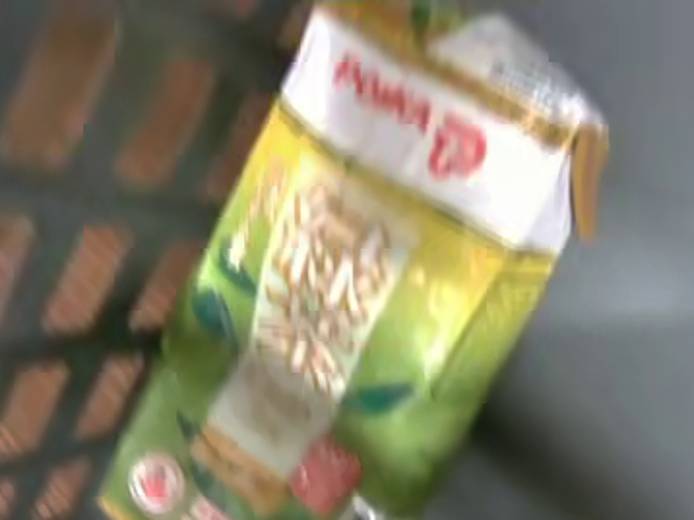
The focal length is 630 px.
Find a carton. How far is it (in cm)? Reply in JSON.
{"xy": [363, 292], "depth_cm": 11.7}
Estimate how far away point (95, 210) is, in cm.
11.5
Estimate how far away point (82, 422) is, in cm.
15.4
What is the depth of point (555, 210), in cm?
10.6
